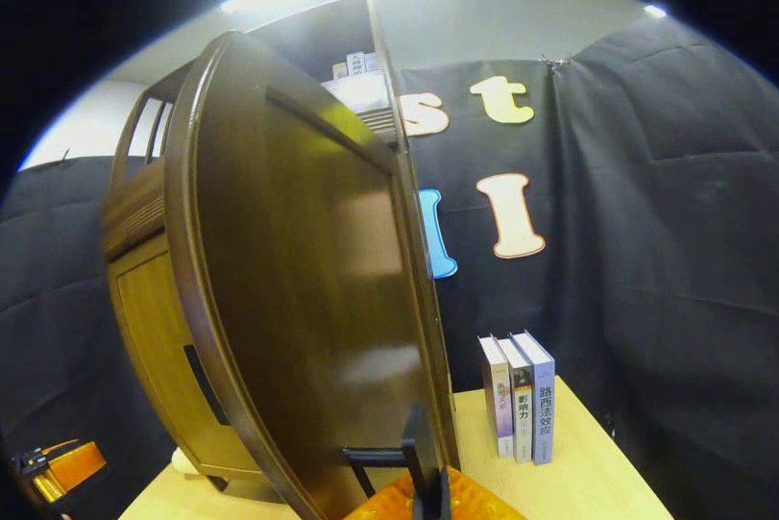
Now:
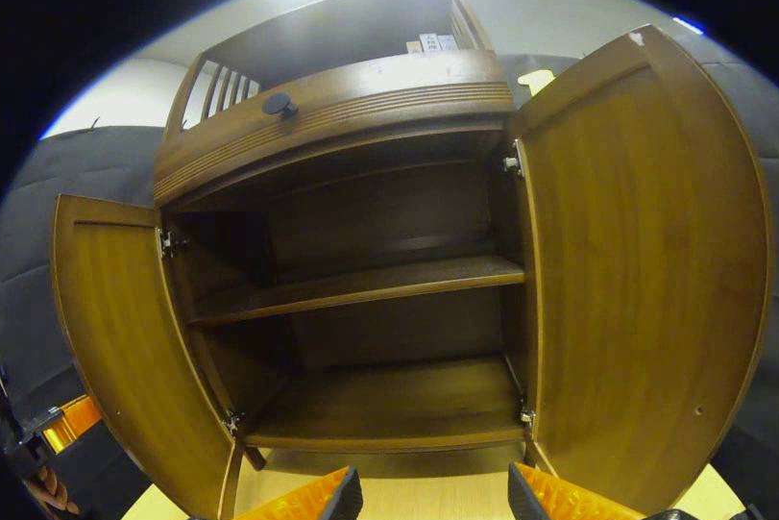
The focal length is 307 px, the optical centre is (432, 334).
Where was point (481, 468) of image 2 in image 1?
hidden
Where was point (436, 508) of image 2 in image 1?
out of view
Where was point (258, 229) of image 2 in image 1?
hidden
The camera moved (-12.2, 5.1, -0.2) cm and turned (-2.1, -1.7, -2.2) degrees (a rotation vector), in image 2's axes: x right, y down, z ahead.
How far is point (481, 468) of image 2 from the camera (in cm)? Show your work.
In image 1: hidden, so can't triangulate
Depth by eye ≈ 49.9 cm
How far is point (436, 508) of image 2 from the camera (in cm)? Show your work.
In image 1: out of view, so can't triangulate
Depth by eye ≈ 41.9 cm
